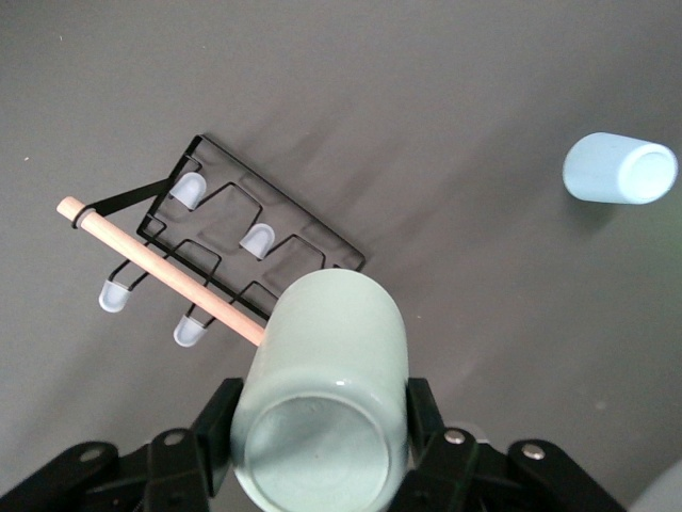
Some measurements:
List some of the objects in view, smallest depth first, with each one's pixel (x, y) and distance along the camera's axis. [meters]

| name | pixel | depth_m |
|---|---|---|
| light blue cup | [604, 168] | 0.404 |
| black metal cup rack | [205, 239] | 0.464 |

